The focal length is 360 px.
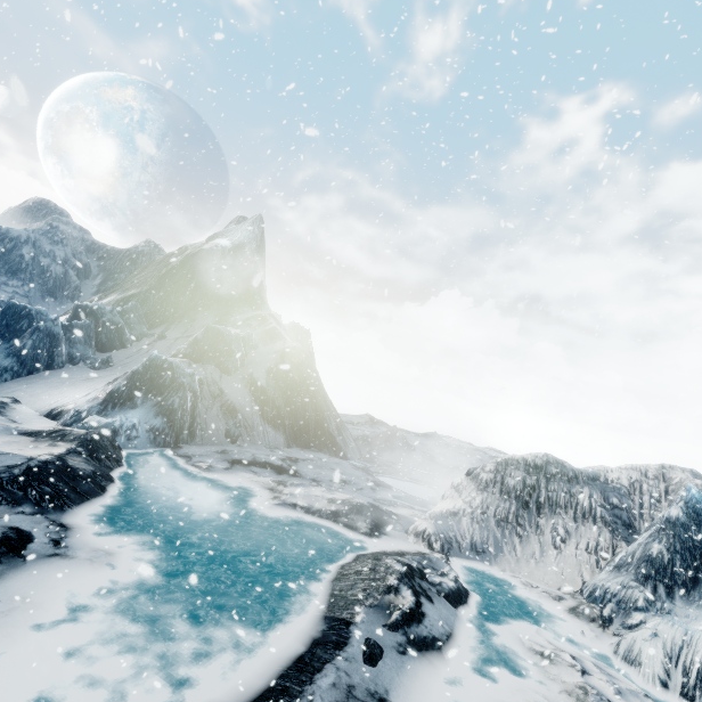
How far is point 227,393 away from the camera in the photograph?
3271 cm

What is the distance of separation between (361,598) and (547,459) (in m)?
14.7

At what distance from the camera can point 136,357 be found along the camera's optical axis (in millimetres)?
37255

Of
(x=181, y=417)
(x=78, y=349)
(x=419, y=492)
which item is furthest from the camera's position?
(x=78, y=349)

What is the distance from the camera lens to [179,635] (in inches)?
316

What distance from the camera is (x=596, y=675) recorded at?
30.7ft

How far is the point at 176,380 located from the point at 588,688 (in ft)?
92.4

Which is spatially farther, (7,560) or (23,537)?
(23,537)

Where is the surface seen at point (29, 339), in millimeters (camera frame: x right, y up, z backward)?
(-26767, 972, -30021)

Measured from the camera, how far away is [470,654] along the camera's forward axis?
9.57 m

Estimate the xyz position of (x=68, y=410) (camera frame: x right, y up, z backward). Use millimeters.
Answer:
(-18869, -4017, -24222)

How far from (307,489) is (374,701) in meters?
13.7

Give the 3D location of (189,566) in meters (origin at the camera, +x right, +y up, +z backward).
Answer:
(-4.82, -6.45, -10.89)

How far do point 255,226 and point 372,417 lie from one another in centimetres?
4415

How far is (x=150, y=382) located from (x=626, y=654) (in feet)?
95.6

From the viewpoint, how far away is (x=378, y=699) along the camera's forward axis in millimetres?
7080

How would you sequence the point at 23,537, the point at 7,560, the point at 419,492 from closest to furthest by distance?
the point at 7,560
the point at 23,537
the point at 419,492

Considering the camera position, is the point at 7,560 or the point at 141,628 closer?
the point at 141,628

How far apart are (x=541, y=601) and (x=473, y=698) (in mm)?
7420

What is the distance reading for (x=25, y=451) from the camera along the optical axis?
1541cm

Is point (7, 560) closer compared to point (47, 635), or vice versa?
point (47, 635)

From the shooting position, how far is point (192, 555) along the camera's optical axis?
38.0ft

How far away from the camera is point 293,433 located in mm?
34735
